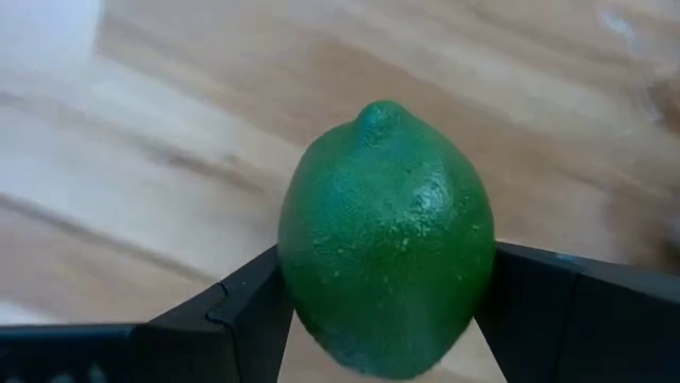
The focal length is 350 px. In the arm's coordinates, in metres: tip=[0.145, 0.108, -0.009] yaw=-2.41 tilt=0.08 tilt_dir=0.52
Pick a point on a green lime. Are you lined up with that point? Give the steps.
Green lime: at (386, 236)
Going straight down, the gripper lands at: (379, 251)
Offset right in the picture ≈ 0.000 m
Offset up in the picture ≈ 0.023 m
Picture right, in the arm's axes = (cos(yaw), sin(yaw)) = (cos(-2.41), sin(-2.41)) = (-0.744, -0.668)
Picture up, in the arm's axes = (-sin(yaw), cos(yaw)) = (0.668, -0.744)
Move = offset right × picture right + offset up × picture up = 0.000 × (-0.744, -0.668) + 0.023 × (0.668, -0.744) = (0.015, -0.017) m
New position = tip + move = (0.145, 0.108) + (0.015, -0.017) = (0.160, 0.091) m
Distance to move = √(0.015² + (-0.017)²) = 0.023 m
Lined up (within 0.02 m)? 0.023 ≥ 0.02, so no
